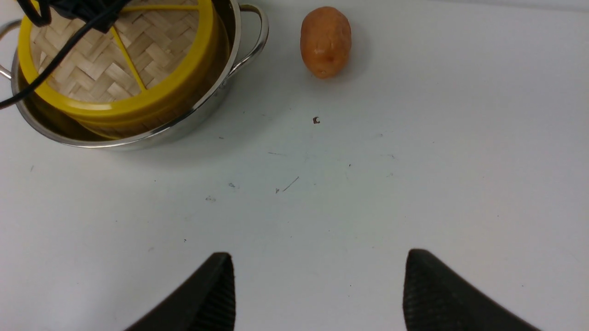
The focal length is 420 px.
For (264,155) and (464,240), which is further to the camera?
(264,155)

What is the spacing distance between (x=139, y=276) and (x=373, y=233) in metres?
0.252

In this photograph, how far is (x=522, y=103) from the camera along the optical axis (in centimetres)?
47.4

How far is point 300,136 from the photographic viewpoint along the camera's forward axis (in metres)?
0.490

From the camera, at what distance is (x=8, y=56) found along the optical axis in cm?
59.5

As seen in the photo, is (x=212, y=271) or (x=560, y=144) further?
(x=560, y=144)

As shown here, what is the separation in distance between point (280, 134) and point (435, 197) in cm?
19.0

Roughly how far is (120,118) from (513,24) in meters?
0.476

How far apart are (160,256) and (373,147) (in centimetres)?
26.4

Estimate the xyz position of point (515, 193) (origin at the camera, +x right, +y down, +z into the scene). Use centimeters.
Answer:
(21.9, 2.1, 43.5)

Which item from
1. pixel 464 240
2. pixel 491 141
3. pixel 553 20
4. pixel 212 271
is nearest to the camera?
pixel 212 271

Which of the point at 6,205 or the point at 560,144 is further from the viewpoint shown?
the point at 6,205

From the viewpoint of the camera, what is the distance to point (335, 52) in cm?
47.3

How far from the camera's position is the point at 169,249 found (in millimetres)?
453

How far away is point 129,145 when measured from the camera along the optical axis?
443mm

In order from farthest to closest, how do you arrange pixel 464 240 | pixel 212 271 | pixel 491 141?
1. pixel 491 141
2. pixel 464 240
3. pixel 212 271

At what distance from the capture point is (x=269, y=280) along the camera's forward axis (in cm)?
42.7

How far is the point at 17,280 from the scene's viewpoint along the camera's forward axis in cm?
45.9

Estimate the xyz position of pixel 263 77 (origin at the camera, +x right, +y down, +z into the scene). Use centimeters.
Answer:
(-5.0, -12.2, 53.1)

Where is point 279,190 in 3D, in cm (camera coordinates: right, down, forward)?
(-2.7, 1.9, 46.6)

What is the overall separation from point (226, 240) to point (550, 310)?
32.2cm

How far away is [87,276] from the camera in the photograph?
451mm

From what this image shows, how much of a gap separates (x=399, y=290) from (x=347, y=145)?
168mm
